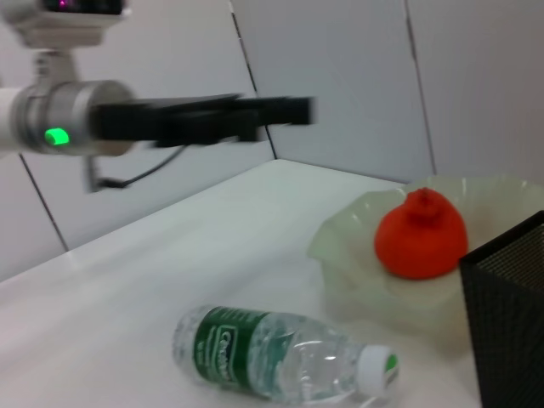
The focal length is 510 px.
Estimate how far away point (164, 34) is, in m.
0.846
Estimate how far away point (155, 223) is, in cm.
84.2
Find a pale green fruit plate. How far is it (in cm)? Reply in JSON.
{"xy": [340, 246], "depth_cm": 52.1}
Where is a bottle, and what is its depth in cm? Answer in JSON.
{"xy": [280, 355], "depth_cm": 36.0}
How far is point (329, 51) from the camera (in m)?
0.723
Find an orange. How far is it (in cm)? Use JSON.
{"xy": [422, 235], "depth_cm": 46.5}
